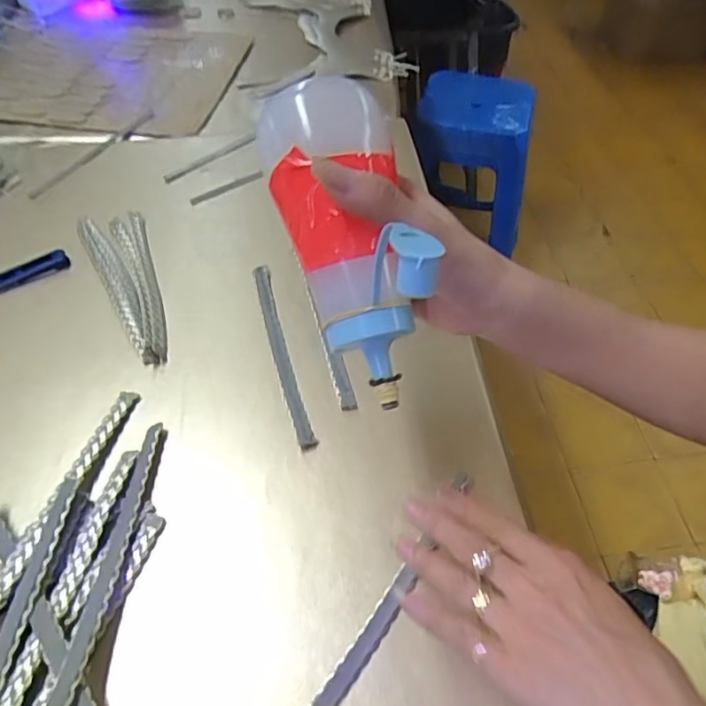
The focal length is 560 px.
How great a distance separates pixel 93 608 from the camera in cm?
30.5

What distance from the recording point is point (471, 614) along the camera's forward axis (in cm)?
26.1

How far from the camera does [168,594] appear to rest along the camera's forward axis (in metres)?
0.321

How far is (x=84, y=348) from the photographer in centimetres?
45.8

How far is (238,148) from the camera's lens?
25.11 inches

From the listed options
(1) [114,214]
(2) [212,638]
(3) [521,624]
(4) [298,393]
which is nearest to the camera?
(3) [521,624]

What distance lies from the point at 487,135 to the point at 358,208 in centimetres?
106.3

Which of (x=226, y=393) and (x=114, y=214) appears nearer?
(x=226, y=393)

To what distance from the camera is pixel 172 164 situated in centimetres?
61.9

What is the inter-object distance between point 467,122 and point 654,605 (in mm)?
1066

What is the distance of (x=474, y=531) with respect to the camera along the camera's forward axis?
28.8 centimetres

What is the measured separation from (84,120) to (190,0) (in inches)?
13.65

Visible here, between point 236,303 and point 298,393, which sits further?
point 236,303

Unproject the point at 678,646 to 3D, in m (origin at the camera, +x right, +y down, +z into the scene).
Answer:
(0.200, 0.181, 0.317)

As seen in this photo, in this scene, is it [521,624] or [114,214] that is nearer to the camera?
[521,624]

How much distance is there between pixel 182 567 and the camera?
330 millimetres

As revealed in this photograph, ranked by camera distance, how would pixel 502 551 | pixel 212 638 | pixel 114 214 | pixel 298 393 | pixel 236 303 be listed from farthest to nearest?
pixel 114 214 → pixel 236 303 → pixel 298 393 → pixel 212 638 → pixel 502 551

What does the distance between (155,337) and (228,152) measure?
0.276 meters

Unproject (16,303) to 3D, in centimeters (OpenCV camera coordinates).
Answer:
(-27.7, -3.9, 49.0)

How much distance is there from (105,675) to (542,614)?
9.23 inches

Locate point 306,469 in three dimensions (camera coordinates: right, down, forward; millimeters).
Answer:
(-30, 80, 375)

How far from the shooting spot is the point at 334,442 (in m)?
0.386

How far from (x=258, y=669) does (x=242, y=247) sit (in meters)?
0.362
